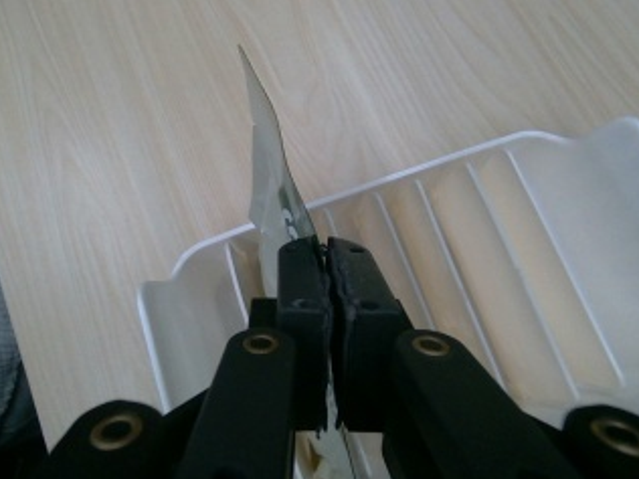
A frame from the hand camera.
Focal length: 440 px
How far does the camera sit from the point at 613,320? approximately 255 mm
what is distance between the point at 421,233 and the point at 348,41 approximately 151 mm
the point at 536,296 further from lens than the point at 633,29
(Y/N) N
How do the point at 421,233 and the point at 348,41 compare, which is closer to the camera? the point at 421,233
